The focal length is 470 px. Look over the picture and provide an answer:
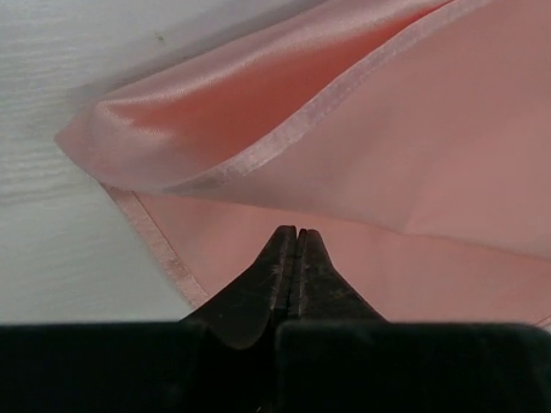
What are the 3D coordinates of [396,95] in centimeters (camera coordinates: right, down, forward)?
(4.8, -4.4, 18.4)

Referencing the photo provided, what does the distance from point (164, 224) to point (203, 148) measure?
0.035 m

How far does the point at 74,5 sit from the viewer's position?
0.144 meters

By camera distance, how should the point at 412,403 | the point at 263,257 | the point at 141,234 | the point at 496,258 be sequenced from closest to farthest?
the point at 412,403 < the point at 263,257 < the point at 141,234 < the point at 496,258

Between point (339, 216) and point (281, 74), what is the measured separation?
2.78 inches

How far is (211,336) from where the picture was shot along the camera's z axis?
0.041m

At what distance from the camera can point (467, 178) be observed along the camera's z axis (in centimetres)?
21.6

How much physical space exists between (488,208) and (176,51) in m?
0.166

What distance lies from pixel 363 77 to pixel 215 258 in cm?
9.6

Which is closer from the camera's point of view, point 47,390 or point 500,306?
point 47,390

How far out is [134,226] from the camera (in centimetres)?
18.5

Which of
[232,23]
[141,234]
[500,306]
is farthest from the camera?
[500,306]

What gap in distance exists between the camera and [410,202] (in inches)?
8.40

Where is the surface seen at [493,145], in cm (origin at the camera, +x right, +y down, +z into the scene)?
(10.1, -2.8, 20.9)

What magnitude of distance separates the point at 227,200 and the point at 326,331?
158 millimetres

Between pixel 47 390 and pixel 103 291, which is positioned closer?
pixel 47 390

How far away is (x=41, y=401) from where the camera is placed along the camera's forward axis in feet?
0.107

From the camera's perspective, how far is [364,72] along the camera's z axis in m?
0.175

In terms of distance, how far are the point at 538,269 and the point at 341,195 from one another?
5.65 inches

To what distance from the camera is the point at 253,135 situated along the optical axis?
0.580 feet

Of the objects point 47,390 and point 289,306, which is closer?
point 47,390

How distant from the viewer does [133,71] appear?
15.7 cm

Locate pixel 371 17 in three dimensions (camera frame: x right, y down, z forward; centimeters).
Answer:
(3.5, -6.8, 16.4)
